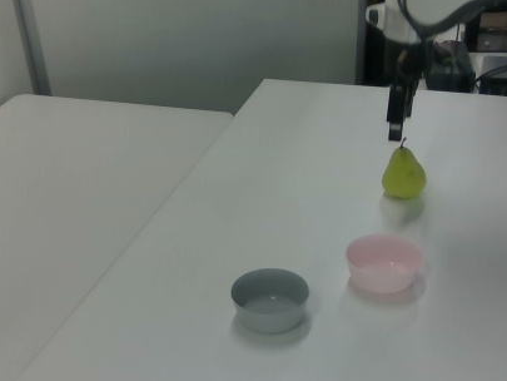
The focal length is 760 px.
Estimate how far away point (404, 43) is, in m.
1.204
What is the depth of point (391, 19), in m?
1.184
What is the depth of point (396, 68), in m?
1.229
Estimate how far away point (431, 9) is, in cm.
103.7
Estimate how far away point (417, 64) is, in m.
1.219
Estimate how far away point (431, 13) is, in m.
1.040
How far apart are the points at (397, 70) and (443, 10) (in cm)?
20.2
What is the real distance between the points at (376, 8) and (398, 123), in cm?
18.7
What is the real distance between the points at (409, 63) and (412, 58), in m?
0.009
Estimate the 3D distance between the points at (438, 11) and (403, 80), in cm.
20.5
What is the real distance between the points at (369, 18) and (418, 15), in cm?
21.5
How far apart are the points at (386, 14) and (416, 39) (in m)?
0.062
